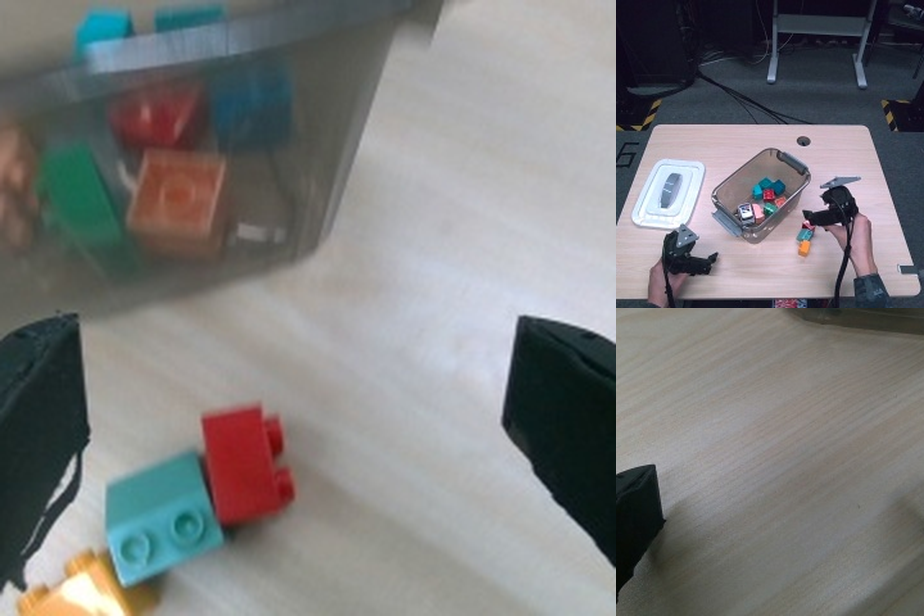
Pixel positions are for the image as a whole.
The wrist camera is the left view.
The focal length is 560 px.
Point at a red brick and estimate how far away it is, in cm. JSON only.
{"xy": [247, 466], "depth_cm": 16.4}
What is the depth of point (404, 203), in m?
0.231
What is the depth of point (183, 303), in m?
0.222
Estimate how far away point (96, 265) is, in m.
0.176
